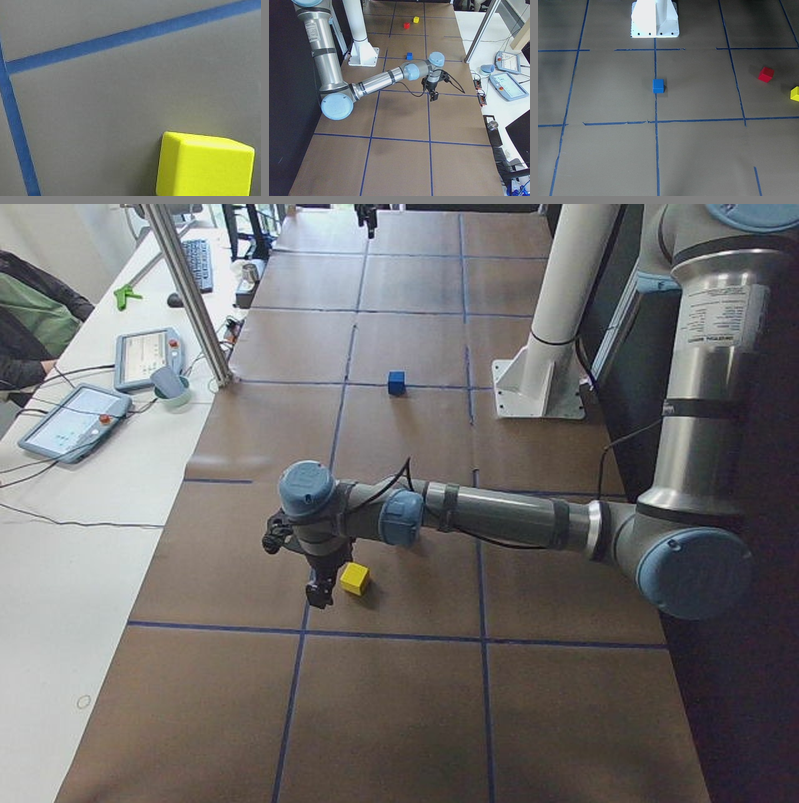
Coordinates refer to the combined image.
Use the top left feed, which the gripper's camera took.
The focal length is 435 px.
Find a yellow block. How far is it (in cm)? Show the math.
Pixel: (206, 175)
Endpoints: (157, 172), (251, 182)
Apparent size = √((251 − 157)² + (182 − 172)²) = 95 px
Physical size ≈ 6.4 cm
Depth = focal length × physical size / apparent size = 435 × 6.4 / 95 = 29.3 cm
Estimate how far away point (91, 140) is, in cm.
32.8
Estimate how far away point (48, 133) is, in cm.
32.7
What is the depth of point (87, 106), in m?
0.326
